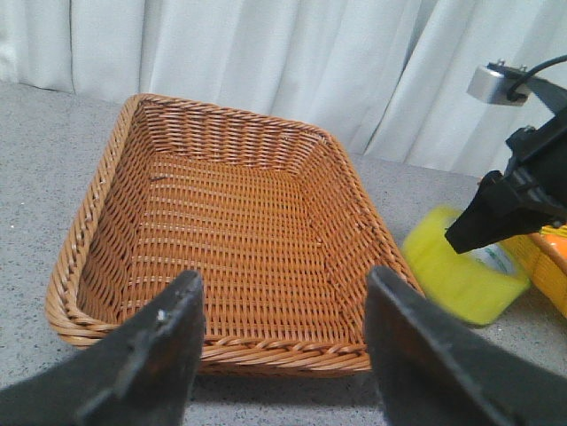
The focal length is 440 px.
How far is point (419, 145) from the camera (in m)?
0.712
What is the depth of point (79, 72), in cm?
54.0
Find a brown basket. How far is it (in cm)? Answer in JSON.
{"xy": [251, 200], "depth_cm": 45.7}
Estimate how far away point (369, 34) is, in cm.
55.6
